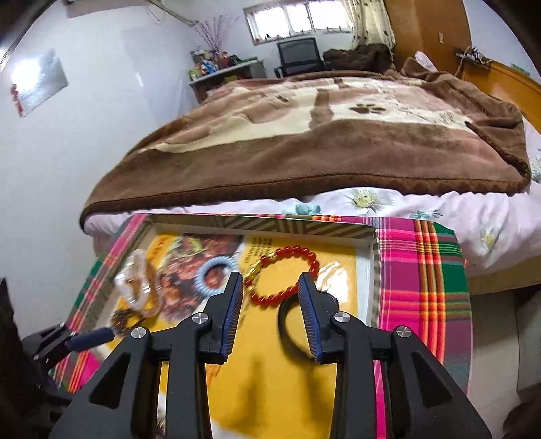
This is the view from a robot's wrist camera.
Prompt: From this vantage point, how far off is the spot at pixel (154, 106)? In centimeters, please. Just the number.
Response: 139.1

Prompt: Let me know whether the spot at pixel (347, 278) is farther from the camera than 25 centimeters.
Response: No.

Prompt: I want to know how far the spot at pixel (307, 141) is from the camera. In centimeters, please. Just the number.
Response: 48.0

Prompt: Is the distance from the camera to the spot at pixel (231, 292) smaller than the distance from the camera to the spot at pixel (312, 366)?
Response: Yes.

Prompt: The spot at pixel (352, 125) is it farther from camera than the spot at pixel (313, 202)?
Response: Yes.

Prompt: Between the spot at pixel (312, 366) and the spot at pixel (313, 202), what's the distance? In centimeters, please. Just the number.
Response: 26.1

Prompt: Estimate the true distance between the spot at pixel (154, 106) and the spot at pixel (231, 292). In centimeters, please. Just the number.
Response: 195.1

